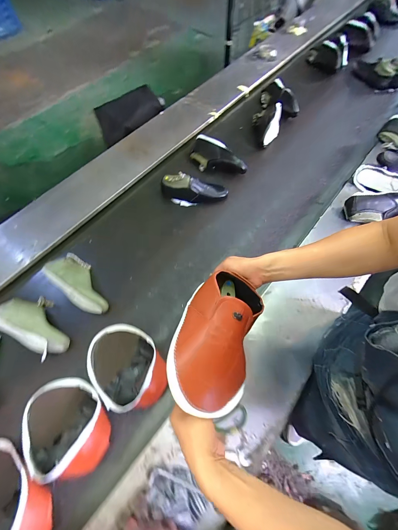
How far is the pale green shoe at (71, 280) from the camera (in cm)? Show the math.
Edge pixels: (55, 259), (106, 311)
Real span parallel to the image plane ≈ 23.2 cm
Span in the image = √((106 - 55)² + (311 - 259)²) = 73 px
Focal length ≈ 240 px
Depth = focal length · real span / span in the image = 240 · 23.2 / 73 = 76.3 cm
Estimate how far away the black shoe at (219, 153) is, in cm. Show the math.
Edge pixels: (191, 149), (247, 169)
Real span parallel to the image plane ≈ 23.5 cm
Span in the image = √((247 - 191)² + (169 - 149)²) = 59 px
Depth = focal length · real span / span in the image = 240 · 23.5 / 59 = 95.6 cm
